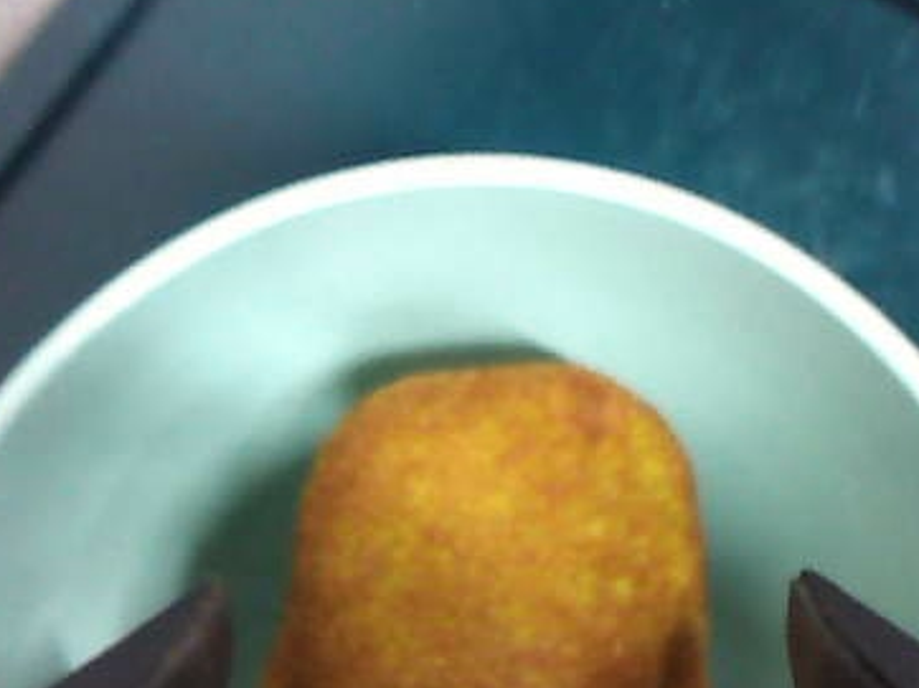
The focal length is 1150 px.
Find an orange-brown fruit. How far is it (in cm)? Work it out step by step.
Location: (491, 641)
Opposite edges: (270, 651), (707, 651)
Apparent size = 707 - 270 = 437 px
Actual size ≈ 5.3 cm
Distance from the camera = focal length · actual size / apparent size = 1150 · 5.3 / 437 = 13.9 cm
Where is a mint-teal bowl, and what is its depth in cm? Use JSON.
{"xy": [851, 361], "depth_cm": 13.2}
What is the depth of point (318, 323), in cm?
15.2
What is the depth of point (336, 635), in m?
0.133
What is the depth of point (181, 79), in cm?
19.2
